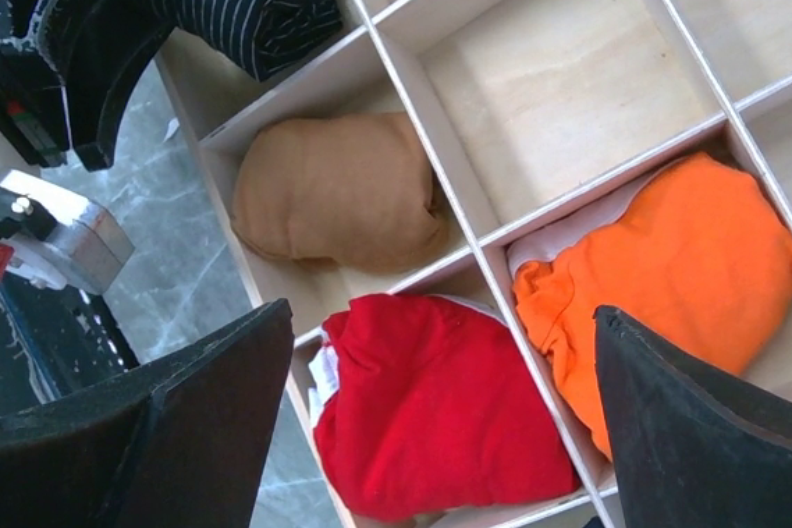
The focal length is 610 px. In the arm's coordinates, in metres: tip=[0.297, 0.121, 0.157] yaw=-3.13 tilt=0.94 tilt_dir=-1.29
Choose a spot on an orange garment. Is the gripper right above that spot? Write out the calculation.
Orange garment: pixel (695, 261)
Going straight down, the gripper lands at: (537, 295)
Offset right in the image ≈ 0.061 m
Offset up in the image ≈ 0.014 m
Image right, in the arm's axes = (cos(yaw), sin(yaw)) = (cos(-3.13), sin(-3.13)) = (-1.000, -0.012)
Image up, in the arm's axes = (-sin(yaw), cos(yaw)) = (0.012, -1.000)
Move = offset right × image right + offset up × image up = 0.061 × (-1.000, -0.012) + 0.014 × (0.012, -1.000) = (-0.061, -0.015) m
Goal = tip + move = (0.297, 0.121) + (-0.061, -0.015) = (0.236, 0.106) m
Length of the move = √((-0.061)² + (-0.015)²) = 0.063 m
Lined up (within 0.02 m)? 0.063 ≥ 0.02, so no
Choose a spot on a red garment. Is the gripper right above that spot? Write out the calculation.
Red garment: pixel (436, 433)
Going straight down, the gripper lands at: (537, 295)
Offset right in the image ≈ -0.039 m
Offset up in the image ≈ -0.057 m
Image right, in the arm's axes = (cos(yaw), sin(yaw)) = (cos(-3.13), sin(-3.13)) = (-1.000, -0.012)
Image up, in the arm's axes = (-sin(yaw), cos(yaw)) = (0.012, -1.000)
Move = offset right × image right + offset up × image up = -0.039 × (-1.000, -0.012) + (-0.057) × (0.012, -1.000) = (0.038, 0.057) m
Goal = tip + move = (0.297, 0.121) + (0.038, 0.057) = (0.335, 0.178) m
Length of the move = √(0.038² + 0.057²) = 0.069 m
Lined up (within 0.02 m)? 0.069 ≥ 0.02, so no
